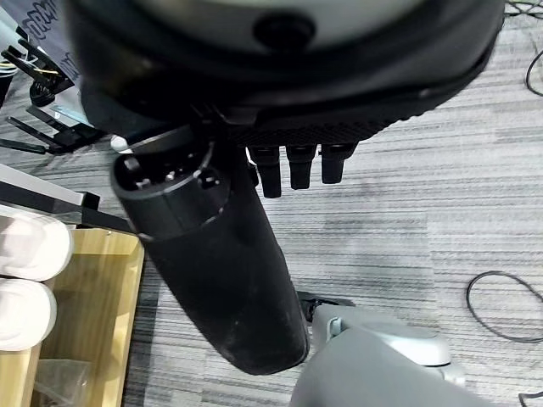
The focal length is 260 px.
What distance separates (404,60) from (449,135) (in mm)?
649

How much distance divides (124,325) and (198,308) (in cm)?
56.3

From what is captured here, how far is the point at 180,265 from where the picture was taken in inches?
3.21

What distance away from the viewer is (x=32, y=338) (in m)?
0.331

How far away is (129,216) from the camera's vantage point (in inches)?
2.77

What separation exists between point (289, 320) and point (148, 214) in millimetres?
83

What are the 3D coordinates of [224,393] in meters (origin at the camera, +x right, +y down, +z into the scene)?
(-0.097, 0.383, 0.537)

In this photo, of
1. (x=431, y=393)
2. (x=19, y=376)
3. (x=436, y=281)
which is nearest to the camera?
(x=431, y=393)

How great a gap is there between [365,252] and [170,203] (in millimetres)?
530

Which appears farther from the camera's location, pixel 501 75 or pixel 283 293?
pixel 501 75

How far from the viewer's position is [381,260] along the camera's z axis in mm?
528

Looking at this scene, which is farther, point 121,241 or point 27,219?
point 121,241

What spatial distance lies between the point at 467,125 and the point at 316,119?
67.6 cm

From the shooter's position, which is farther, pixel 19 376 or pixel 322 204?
pixel 322 204

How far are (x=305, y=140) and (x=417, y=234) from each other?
21.28 inches

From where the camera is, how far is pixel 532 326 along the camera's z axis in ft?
1.429

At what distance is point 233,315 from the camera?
102 mm

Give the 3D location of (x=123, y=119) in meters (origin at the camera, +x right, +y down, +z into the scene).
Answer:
(-0.034, -0.021, 0.059)

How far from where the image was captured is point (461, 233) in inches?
19.93

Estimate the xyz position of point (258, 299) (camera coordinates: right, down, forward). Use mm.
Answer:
(-5, 36, 103)

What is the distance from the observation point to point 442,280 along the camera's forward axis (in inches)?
19.35

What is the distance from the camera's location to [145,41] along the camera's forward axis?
0.045 meters

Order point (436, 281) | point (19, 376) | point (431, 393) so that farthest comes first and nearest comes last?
1. point (436, 281)
2. point (19, 376)
3. point (431, 393)
